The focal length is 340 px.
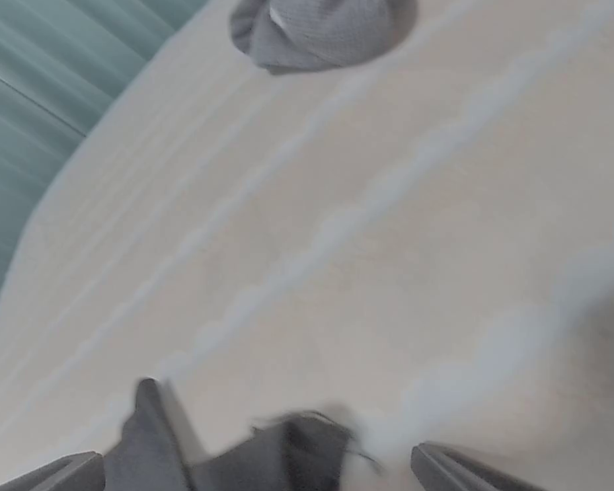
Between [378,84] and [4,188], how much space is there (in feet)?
6.22

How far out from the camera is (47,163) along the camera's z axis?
1.30 meters

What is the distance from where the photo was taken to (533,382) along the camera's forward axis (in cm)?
8.1

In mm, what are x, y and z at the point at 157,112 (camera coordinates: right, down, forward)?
(-216, -204, 468)

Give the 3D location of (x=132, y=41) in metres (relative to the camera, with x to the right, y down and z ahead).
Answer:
(-0.640, -0.813, 1.124)

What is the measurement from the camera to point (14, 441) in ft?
0.80

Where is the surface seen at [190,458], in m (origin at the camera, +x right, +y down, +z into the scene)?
(-0.049, 0.093, 0.126)

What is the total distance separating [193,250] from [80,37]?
1.40 meters

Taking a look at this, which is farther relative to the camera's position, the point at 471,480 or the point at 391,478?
the point at 391,478

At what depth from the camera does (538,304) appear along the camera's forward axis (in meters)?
0.09

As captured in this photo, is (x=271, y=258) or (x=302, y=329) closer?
(x=302, y=329)

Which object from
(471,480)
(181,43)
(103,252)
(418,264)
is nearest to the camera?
(471,480)

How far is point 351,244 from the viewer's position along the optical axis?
0.14 m

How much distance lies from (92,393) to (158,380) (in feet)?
0.27

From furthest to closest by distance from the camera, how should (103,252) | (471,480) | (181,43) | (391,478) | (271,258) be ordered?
(181,43) → (103,252) → (271,258) → (391,478) → (471,480)

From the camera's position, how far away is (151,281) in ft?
0.71

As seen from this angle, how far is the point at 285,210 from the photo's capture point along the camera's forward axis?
6.84 inches

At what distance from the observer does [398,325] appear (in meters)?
0.11

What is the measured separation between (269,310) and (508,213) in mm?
99

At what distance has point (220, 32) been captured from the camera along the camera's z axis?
50.9 cm

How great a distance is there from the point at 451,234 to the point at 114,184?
0.43m

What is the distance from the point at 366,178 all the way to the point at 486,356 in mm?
90

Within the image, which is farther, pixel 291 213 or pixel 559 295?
pixel 291 213
